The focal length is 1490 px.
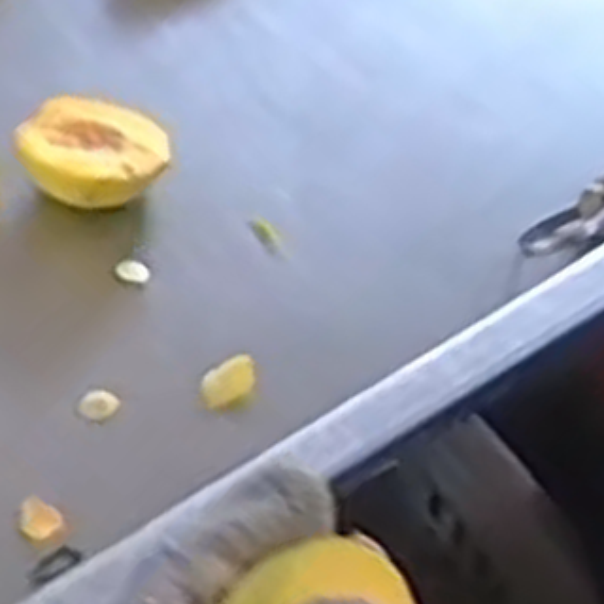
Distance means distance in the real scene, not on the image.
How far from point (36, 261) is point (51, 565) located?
13.0 centimetres

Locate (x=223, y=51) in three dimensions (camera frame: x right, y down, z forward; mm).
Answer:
(-34, -108, 649)

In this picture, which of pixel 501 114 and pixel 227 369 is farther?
pixel 501 114

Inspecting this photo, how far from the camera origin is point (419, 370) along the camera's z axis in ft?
1.67

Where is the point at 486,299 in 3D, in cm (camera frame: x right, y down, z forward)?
(7.0, -0.1, 57.7)

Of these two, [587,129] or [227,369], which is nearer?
[227,369]

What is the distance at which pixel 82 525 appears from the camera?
1.720 ft

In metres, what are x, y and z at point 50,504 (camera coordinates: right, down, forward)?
(-0.090, 0.072, 0.526)

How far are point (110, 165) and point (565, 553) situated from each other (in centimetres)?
25.6

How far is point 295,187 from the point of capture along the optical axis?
0.60 metres

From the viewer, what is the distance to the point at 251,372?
556mm

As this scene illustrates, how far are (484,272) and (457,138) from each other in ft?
0.22

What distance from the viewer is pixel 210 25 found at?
25.97 inches

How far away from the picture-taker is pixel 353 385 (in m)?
0.56

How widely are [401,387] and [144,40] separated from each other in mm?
231

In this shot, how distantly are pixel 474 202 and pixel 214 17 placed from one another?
0.490 feet

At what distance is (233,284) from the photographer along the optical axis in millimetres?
581

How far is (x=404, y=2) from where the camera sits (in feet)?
2.18

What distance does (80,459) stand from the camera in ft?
1.78

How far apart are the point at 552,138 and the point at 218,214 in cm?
14.1
